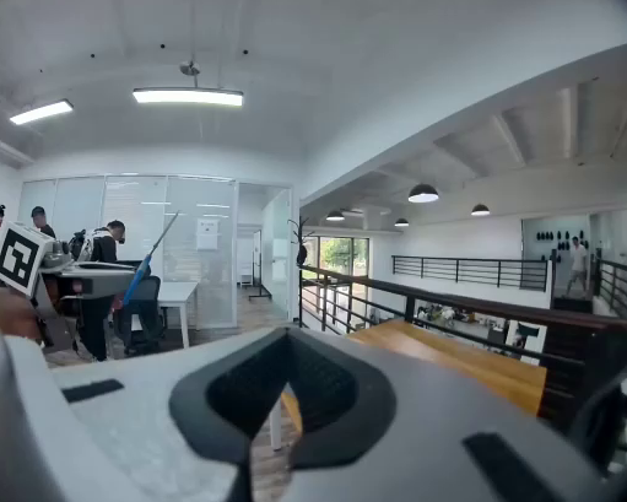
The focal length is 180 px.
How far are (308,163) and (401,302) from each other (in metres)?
7.288

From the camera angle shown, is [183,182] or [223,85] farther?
[183,182]

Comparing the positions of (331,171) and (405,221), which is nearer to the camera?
(331,171)

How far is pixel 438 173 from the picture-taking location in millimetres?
4723

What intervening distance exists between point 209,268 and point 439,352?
9.067 ft

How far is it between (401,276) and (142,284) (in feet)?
28.131

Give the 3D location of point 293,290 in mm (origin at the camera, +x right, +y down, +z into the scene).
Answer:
(-318, 649, 3016)

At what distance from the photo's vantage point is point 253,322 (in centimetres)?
287.4

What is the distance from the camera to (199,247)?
2408mm

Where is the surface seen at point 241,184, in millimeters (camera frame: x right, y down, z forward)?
(-1138, -1051, 2689)

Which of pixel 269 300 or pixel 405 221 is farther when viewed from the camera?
pixel 405 221

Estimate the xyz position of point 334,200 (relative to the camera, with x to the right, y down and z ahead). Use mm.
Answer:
(696, -1639, 5944)

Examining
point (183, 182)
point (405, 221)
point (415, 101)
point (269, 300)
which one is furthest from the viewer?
point (405, 221)

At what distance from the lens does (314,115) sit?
99.11 inches

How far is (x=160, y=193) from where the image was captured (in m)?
2.100

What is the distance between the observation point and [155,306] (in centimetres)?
132.6

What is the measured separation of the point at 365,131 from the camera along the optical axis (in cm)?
161.8

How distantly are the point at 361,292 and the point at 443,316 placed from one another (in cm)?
341.9

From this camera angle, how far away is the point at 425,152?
3813 mm

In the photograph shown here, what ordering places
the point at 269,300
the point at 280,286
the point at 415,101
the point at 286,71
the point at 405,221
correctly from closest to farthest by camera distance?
the point at 415,101 < the point at 286,71 < the point at 280,286 < the point at 269,300 < the point at 405,221

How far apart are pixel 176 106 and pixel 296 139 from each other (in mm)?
2081

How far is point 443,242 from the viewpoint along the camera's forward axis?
6228mm

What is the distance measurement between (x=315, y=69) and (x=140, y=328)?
138.81 inches
